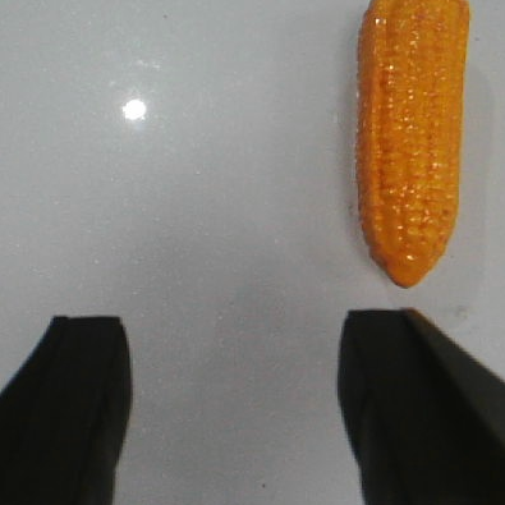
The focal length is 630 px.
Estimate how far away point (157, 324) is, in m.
0.277
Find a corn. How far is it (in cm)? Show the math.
Pixel: (416, 22)
Edge pixels: (359, 127), (461, 133)
Size in pixels = √((461 - 359)² + (133 - 127)²) = 102 px
Real size ≈ 4.1 cm
Distance from the camera = focal length · real size / size in pixels = 630 · 4.1 / 102 = 25.3 cm
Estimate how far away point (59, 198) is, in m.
0.306
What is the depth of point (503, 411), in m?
0.079
